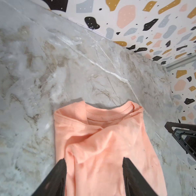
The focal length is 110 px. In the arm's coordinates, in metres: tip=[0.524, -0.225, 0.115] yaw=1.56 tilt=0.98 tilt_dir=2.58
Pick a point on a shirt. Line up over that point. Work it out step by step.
Shirt: at (103, 144)
Going straight down, the gripper lands at: (55, 156)
Gap right in the picture ~ 0.060 m
Gap up in the picture ~ 0.015 m
Picture right, in the arm's axes = (cos(yaw), sin(yaw)) = (cos(1.56), sin(1.56)) = (0.011, 1.000)
Picture up, in the arm's axes = (-sin(yaw), cos(yaw)) = (-1.000, 0.011)
Move = gap right * picture right + gap up * picture up = 0.060 * (0.011, 1.000) + 0.015 * (-1.000, 0.011) = (-0.014, 0.060) m
Target = tip + move = (0.524, -0.225) + (-0.014, 0.060) = (0.510, -0.165) m
Distance to move = sqrt((-0.014)**2 + 0.060**2) = 0.062 m
Lined up to begin with (within 0.02 m)? 0.062 >= 0.02, so no
